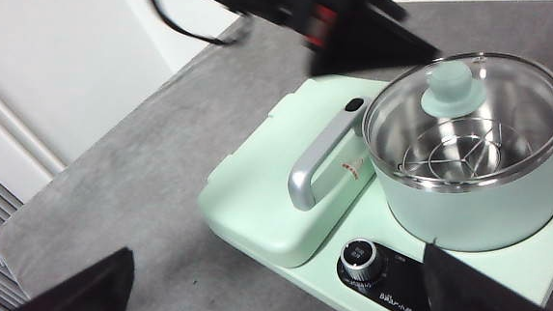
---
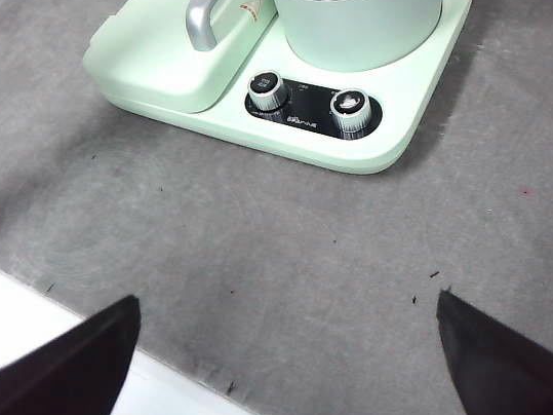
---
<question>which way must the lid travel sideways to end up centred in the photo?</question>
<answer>right</answer>
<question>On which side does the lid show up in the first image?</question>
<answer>right</answer>
